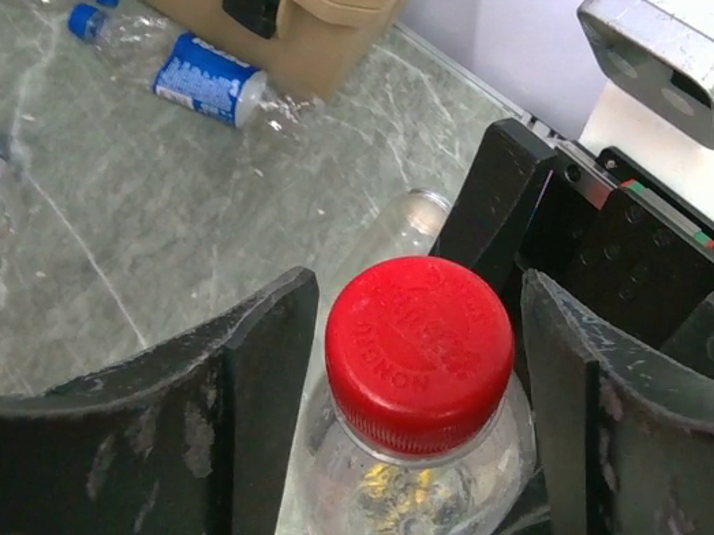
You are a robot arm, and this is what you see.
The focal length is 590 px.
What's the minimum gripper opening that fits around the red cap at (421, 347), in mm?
32 mm
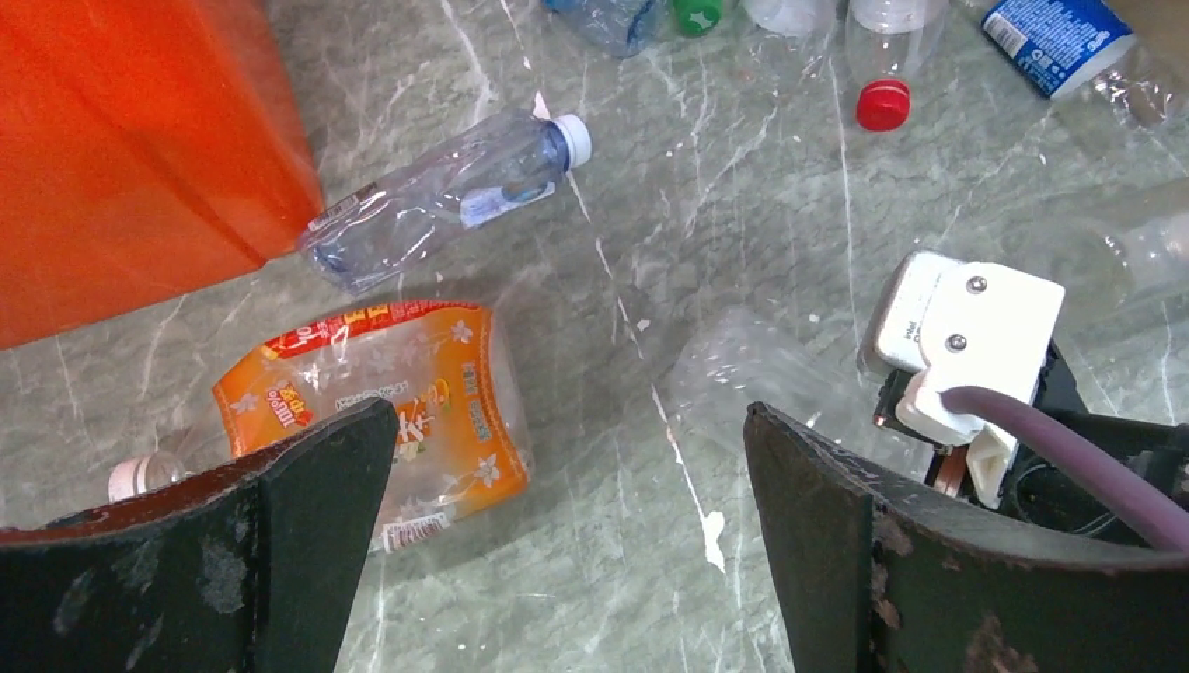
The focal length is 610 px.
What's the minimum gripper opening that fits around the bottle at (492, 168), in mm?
50 mm
